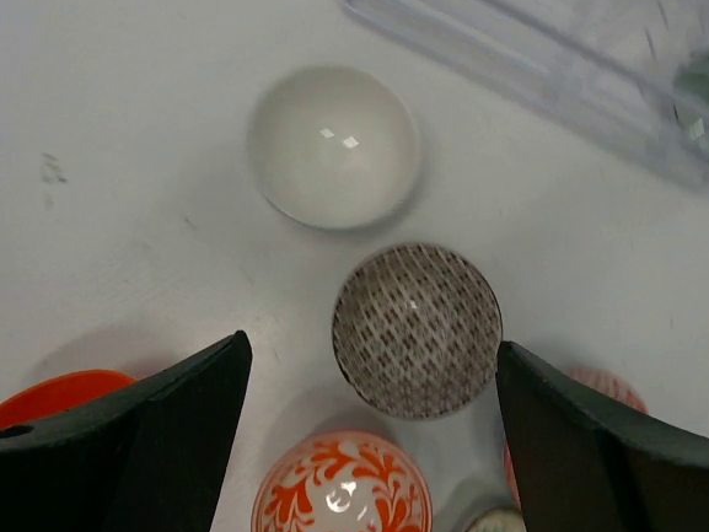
Does the brown-patterned bowl at pixel (415, 315) have a width above 20 cm?
Nope
In relation to the dish rack at pixel (594, 62), is the brown-patterned bowl at pixel (415, 315) right or left in the image?
left
To place the red-pink patterned bowl at pixel (612, 382) at the brown-patterned bowl at pixel (415, 315), which direction across the image would it travel, left or right?
left
If the robot picked up the dish rack at pixel (594, 62) and carried it over to the brown-patterned bowl at pixel (415, 315), would it move up or down in the image?
down
